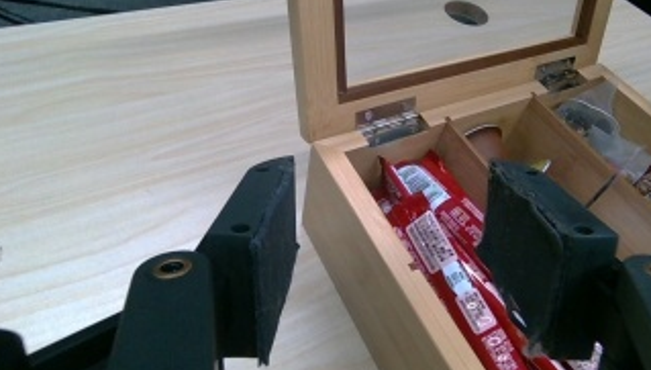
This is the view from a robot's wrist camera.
How far does the point at (243, 11) sit from the point at (411, 238)? Give it in cm. Leave out the unit.
31.4
Relative to the camera, is the point at (423, 74) farther off than the point at (411, 238)?
Yes
Between the point at (243, 11) and the point at (156, 252), which is further from where the shot was taken?
point at (243, 11)
Has the point at (88, 64) got more than 50 cm of space between it and the camera?
No
Out of the point at (311, 52) and the point at (568, 297), which one is the farther away?
point at (311, 52)
What's the distance between the point at (156, 252) and the point at (568, 297)? Give it in cm. Leave out the unit.
23.2
